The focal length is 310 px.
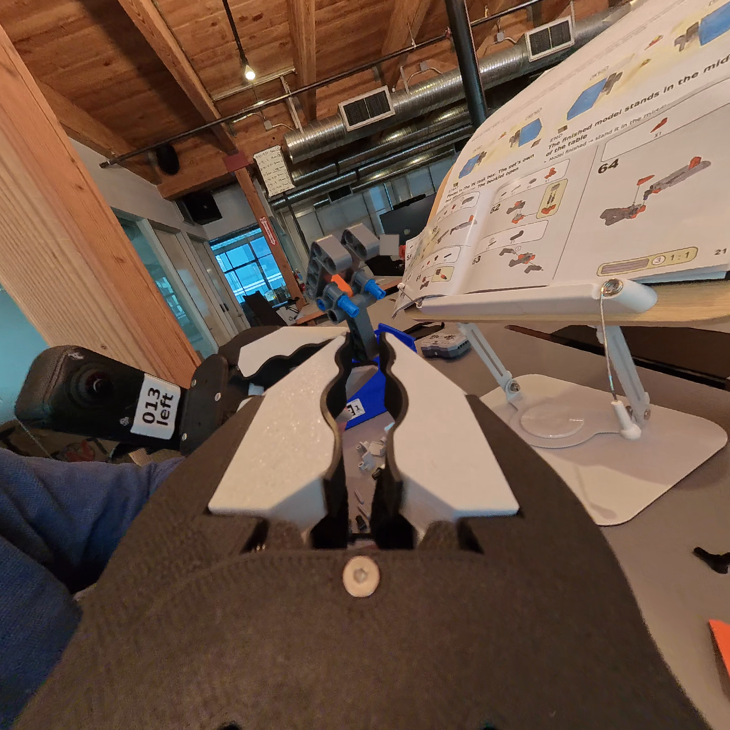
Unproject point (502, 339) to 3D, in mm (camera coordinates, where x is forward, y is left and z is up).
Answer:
(615, -277, 52)

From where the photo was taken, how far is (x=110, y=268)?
612mm

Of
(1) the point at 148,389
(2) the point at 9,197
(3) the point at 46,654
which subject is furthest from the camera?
(2) the point at 9,197

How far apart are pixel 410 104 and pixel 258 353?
211.06 inches

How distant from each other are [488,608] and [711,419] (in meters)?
0.386

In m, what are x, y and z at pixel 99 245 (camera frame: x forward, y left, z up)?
(0.608, 0.527, 0.237)

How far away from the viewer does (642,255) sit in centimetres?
18.7

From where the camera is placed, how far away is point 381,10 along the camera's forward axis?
3372 mm

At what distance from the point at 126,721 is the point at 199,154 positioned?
5.897 m

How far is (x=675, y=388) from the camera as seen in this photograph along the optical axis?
33.4 centimetres

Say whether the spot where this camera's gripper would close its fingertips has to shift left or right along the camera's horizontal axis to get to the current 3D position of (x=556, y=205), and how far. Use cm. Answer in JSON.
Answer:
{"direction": "right", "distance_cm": 15.6}

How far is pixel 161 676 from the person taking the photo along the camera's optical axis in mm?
40

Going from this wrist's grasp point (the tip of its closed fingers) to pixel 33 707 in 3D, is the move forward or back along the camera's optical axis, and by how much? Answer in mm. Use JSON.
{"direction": "back", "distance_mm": 112}

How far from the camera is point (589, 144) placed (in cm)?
24.9

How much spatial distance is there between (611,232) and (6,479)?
1.745 feet

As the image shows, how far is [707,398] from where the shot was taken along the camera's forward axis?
0.307m

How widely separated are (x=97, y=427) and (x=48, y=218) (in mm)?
633

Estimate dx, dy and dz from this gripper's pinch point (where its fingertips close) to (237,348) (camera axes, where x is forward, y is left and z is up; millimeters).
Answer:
(58, 88, -4)

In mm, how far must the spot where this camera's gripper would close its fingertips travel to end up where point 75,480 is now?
366

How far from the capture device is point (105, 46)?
260.0 centimetres

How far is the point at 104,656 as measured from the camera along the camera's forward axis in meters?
0.044

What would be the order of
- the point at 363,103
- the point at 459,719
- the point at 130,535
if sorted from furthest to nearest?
the point at 363,103
the point at 130,535
the point at 459,719

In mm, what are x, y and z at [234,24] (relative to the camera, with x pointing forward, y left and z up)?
(2956, 1257, 3286)

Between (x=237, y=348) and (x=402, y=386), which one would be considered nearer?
(x=402, y=386)

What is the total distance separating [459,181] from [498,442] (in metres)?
0.409

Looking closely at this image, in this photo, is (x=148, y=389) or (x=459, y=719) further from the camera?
(x=148, y=389)

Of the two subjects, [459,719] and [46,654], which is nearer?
[459,719]
